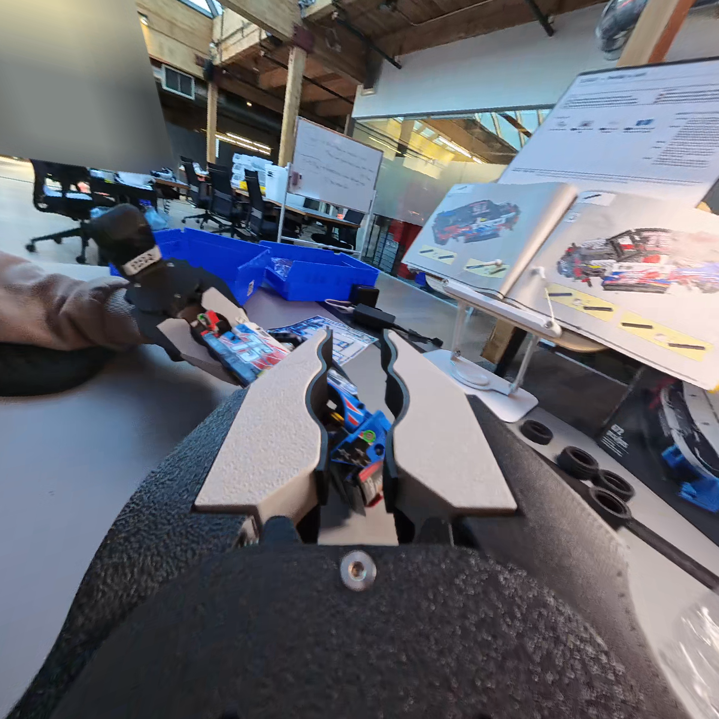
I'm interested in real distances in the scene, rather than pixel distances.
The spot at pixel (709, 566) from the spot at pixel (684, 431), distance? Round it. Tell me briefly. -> About 15 cm.
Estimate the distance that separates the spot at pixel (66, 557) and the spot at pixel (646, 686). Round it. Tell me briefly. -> About 29 cm.
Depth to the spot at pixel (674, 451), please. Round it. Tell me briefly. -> Approximately 39 cm.
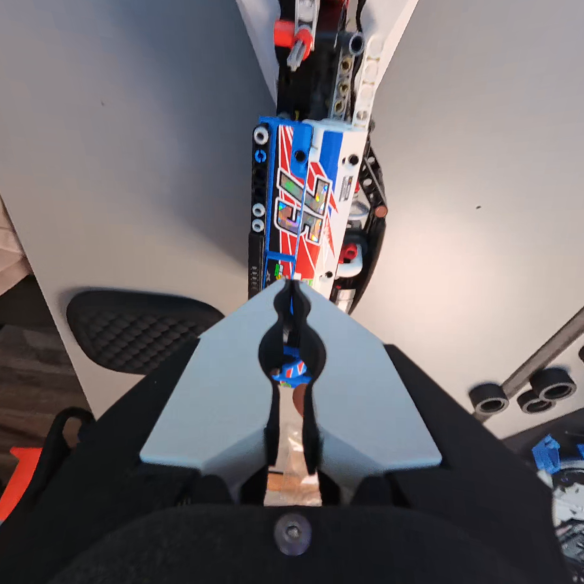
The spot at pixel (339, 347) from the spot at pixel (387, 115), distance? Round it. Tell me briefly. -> About 21 cm.
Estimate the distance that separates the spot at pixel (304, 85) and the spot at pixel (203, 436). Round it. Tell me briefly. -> About 15 cm.
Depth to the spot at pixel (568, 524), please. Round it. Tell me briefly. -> Approximately 39 cm.
